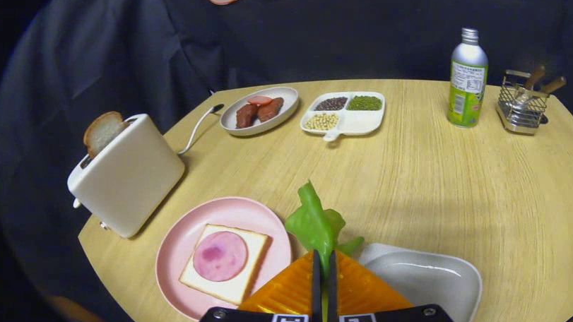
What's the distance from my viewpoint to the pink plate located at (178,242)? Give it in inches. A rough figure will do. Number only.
12
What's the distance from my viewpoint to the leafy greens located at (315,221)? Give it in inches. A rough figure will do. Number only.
6
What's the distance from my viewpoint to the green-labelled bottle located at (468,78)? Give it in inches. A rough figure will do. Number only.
9
